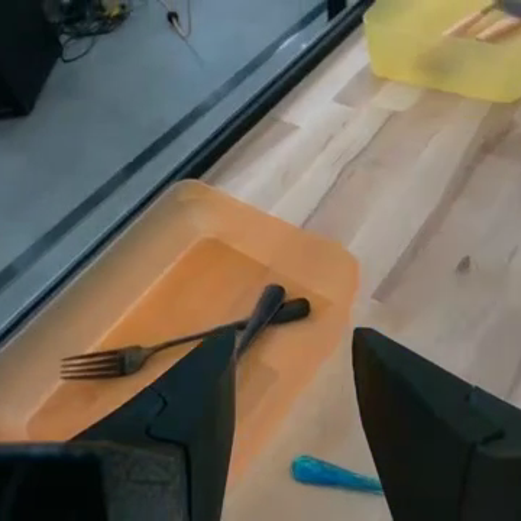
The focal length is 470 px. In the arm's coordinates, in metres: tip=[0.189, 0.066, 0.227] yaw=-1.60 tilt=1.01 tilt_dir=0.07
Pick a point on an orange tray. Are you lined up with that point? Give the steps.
Orange tray: pixel (172, 282)
Spot straight below the gripper: below the image
Error right in the image ≈ -0.125 m
Error up in the image ≈ 0.201 m
Image right, in the arm's axes = (cos(yaw), sin(yaw)) = (cos(-1.60), sin(-1.60)) = (-0.029, -1.000)
Image up, in the arm's axes = (-sin(yaw), cos(yaw)) = (1.000, -0.029)
Move = error right × image right + error up × image up = -0.125 × (-0.029, -1.000) + 0.201 × (1.000, -0.029) = (0.205, 0.119) m
Goal = tip + move = (0.189, 0.066) + (0.205, 0.119) = (0.394, 0.185) m
Distance to move = √(0.205² + 0.119²) = 0.237 m
Lined up (within 0.02 m)? 0.237 ≥ 0.02, so no
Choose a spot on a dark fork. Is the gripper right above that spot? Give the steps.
Dark fork: pixel (119, 362)
Spot straight below the gripper: below the image
Error right in the image ≈ -0.163 m
Error up in the image ≈ 0.122 m
Image right, in the arm's axes = (cos(yaw), sin(yaw)) = (cos(-1.60), sin(-1.60)) = (-0.029, -1.000)
Image up, in the arm's axes = (-sin(yaw), cos(yaw)) = (1.000, -0.029)
Move = error right × image right + error up × image up = -0.163 × (-0.029, -1.000) + 0.122 × (1.000, -0.029) = (0.127, 0.159) m
Goal = tip + move = (0.189, 0.066) + (0.127, 0.159) = (0.316, 0.225) m
Distance to move = √(0.127² + 0.159²) = 0.203 m
Lined up (within 0.02 m)? 0.203 ≥ 0.02, so no
